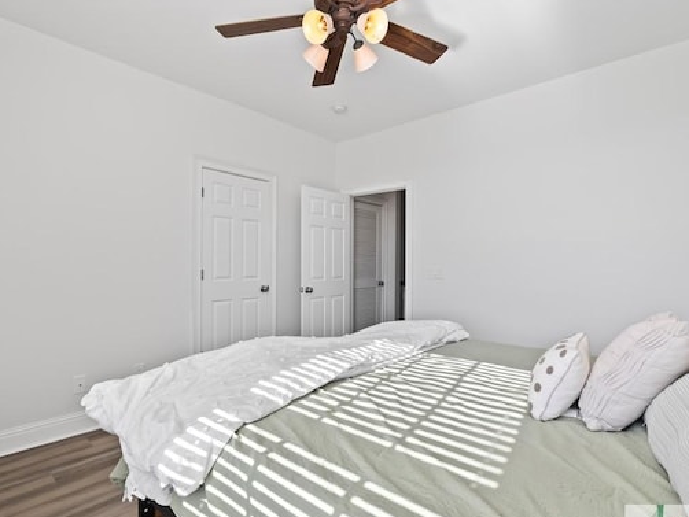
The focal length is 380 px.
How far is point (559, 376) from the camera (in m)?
1.250
